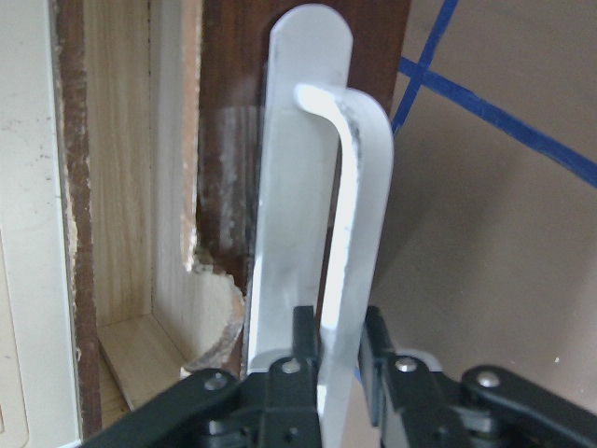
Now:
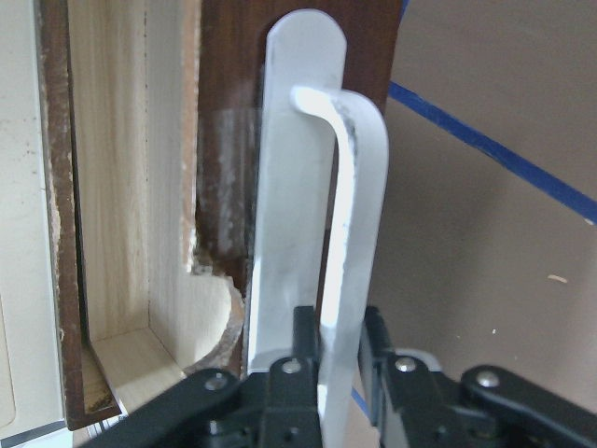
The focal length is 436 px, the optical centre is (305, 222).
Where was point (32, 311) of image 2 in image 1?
[46, 329]
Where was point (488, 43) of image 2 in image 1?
[564, 34]
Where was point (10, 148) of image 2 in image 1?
[22, 152]
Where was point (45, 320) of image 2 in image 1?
[60, 339]
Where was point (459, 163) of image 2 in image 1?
[522, 170]
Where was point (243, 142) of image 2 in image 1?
moved
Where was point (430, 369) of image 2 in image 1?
on the gripper
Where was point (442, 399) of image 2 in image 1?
on the gripper
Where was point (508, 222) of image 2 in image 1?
[581, 239]
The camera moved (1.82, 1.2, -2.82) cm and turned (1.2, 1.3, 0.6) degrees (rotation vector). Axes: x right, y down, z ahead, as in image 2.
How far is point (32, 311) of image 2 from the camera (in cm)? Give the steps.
Same point in image 1: (46, 329)
Lens distortion: small
With the camera's turn undone = (46, 329) rotated by (-1.2, -1.3, -0.6) degrees = (32, 343)
Parallax in y = 343 - 311 = 32 px
Pixels from centre = 343 - 222 = 121 px
Depth = (focal length * move down - pixels from centre * move ahead) / parallax = (436 * 1.2 - 121 * (-2.82)) / 32 = (523.2 - (-341.22)) / 32 = 864.42 / 32 = 27.0 cm
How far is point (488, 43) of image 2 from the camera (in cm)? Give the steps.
Same point in image 1: (564, 34)
Lens distortion: small
With the camera's turn undone = (564, 34) rotated by (-1.2, -1.3, -0.6) degrees = (547, 44)
Parallax in x = 547 - 488 = 59 px
Pixels from centre = 547 - 305 = 242 px
Depth = (focal length * move right - pixels from centre * move ahead) / parallax = (436 * 1.82 - 242 * (-2.82)) / 59 = (793.52 - (-682.44)) / 59 = 1475.96 / 59 = 25.0 cm
